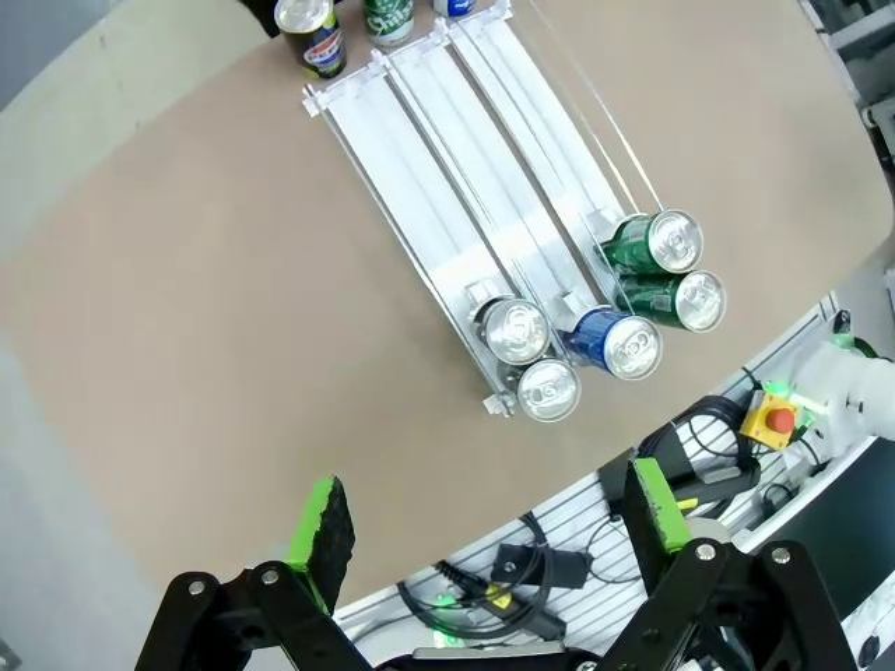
(1) I'm about to grab the blue can at (620, 343). How wide is it, in metres? Return JSON.
Solution: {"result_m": 0.047}
(2) Is the green can at (688, 301) or the can rack at (480, 171) the nearer one? Return JSON.
Solution: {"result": "green can"}
